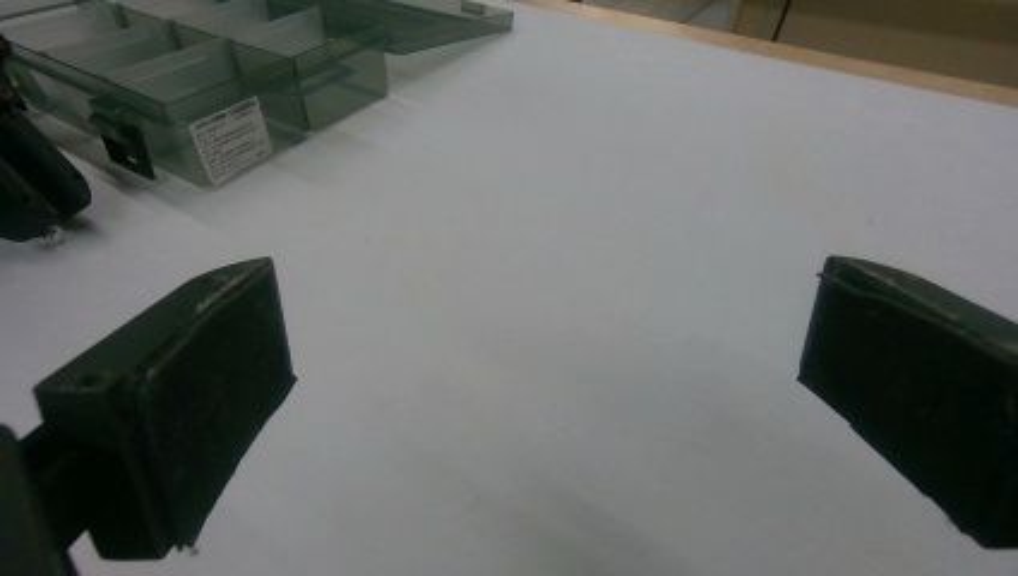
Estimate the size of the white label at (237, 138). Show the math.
Actual size ~ 3.2 cm
Edges: (201, 154), (265, 127)
Size in the image = sqrt((265 - 201)**2 + (154 - 127)**2) = 69 px
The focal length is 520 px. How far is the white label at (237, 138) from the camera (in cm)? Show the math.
Distance = focal length * actual size / size in the image = 520 * 3.2 / 69 = 24.1 cm
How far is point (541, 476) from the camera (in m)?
0.143
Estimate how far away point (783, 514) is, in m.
0.136
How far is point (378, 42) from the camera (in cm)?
28.4
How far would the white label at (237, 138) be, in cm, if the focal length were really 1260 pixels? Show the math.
Distance = focal length * actual size / size in the image = 1260 * 3.2 / 69 = 58.4 cm
